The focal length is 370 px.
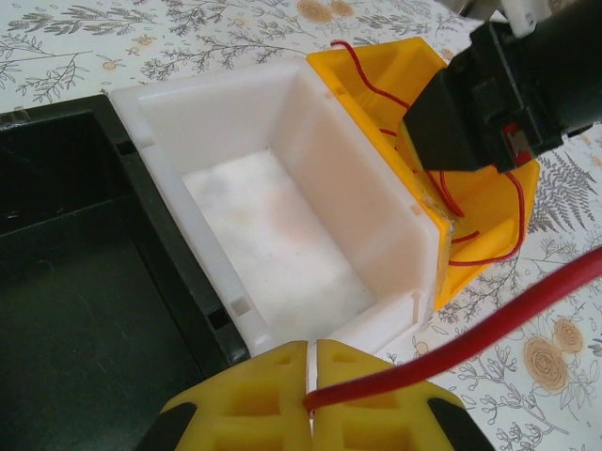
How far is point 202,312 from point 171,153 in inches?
4.89

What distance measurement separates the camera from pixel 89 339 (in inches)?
7.52

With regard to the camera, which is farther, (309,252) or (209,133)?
(309,252)

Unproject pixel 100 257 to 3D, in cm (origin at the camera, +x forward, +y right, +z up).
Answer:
(21.1, -11.9, -1.8)

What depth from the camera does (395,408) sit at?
0.06 m

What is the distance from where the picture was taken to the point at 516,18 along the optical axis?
0.17 metres

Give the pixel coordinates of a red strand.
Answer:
(489, 329)

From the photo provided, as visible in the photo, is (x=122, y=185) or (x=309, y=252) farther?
(x=309, y=252)

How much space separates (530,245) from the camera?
1.091 ft

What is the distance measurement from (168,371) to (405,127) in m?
0.20

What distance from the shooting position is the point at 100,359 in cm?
18.9

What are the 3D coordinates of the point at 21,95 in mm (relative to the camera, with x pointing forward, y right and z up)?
(248, -193, 89)

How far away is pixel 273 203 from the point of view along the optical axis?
266 mm

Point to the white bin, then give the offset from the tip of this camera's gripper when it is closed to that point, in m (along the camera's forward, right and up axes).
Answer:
(348, 178), offset (0.138, 0.026, 0.064)

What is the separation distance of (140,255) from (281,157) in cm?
12.4

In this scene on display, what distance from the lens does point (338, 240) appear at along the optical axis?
263mm

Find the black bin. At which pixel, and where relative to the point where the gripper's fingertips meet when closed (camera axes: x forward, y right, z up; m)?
[56, 282], offset (0.105, -0.137, 0.003)

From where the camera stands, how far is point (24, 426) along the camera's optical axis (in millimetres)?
168

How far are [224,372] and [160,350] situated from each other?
14.3 cm

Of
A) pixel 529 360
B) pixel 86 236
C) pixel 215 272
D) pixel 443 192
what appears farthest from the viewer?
pixel 443 192
